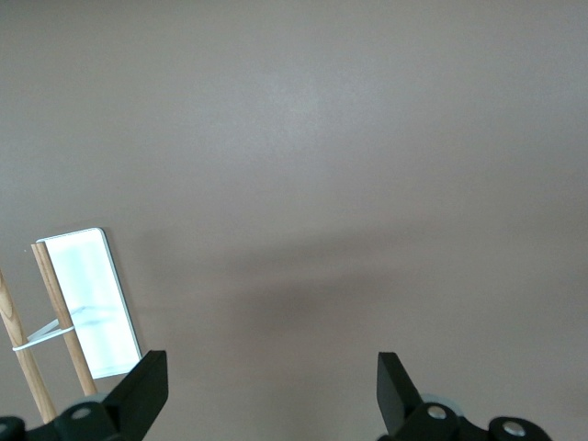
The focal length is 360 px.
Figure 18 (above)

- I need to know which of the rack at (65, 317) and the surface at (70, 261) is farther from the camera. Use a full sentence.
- Between the rack at (65, 317) and the surface at (70, 261), the object deeper in the scene is the surface at (70, 261).
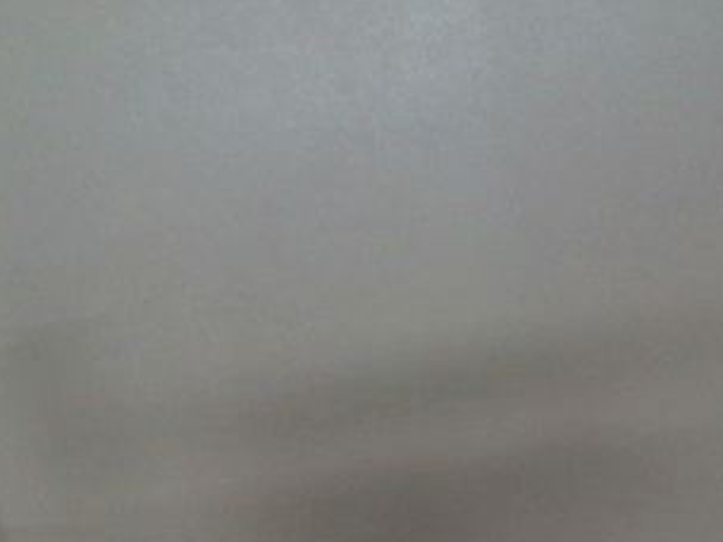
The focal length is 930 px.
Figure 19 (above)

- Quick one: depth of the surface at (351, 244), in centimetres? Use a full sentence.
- In camera coordinates, the surface at (351, 244) has a depth of 53.5 centimeters.
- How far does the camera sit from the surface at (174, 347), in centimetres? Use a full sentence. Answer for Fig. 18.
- The camera is separated from the surface at (174, 347) by 57.5 centimeters.
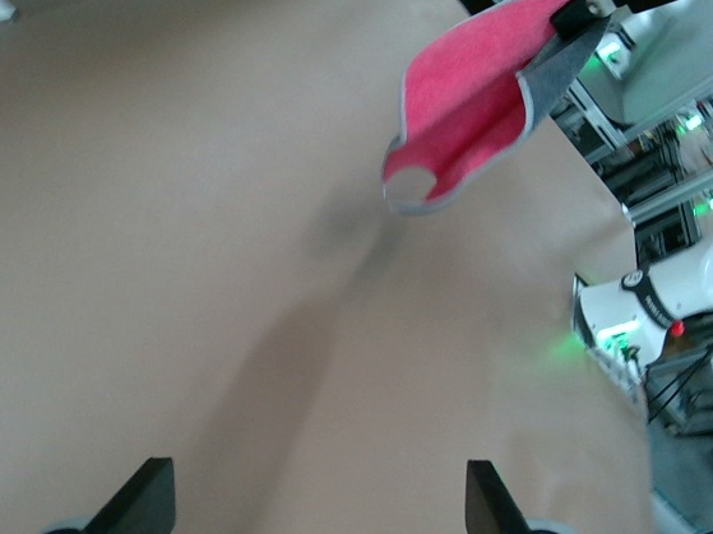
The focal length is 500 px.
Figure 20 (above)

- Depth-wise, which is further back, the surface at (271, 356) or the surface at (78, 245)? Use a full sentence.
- Of the surface at (271, 356) and the surface at (78, 245), the more distant from the viewpoint is the surface at (271, 356).
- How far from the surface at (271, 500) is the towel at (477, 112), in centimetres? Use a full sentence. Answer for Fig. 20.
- The distance from the towel at (477, 112) to the surface at (271, 500) is 40.8 centimeters.
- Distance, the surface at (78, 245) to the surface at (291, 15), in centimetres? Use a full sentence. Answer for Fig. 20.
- The distance separating the surface at (78, 245) and the surface at (291, 15) is roughly 57.0 centimeters.
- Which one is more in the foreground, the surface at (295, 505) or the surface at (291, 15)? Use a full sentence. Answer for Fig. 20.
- Between the surface at (295, 505) and the surface at (291, 15), the one that comes first in depth is the surface at (295, 505).
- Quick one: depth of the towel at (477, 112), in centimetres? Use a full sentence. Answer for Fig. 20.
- The camera's distance to the towel at (477, 112) comes out to 47.4 centimeters.
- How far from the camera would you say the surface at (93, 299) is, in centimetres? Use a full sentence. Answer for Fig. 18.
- Relative to the camera, the surface at (93, 299) sits at a depth of 56.3 centimeters.
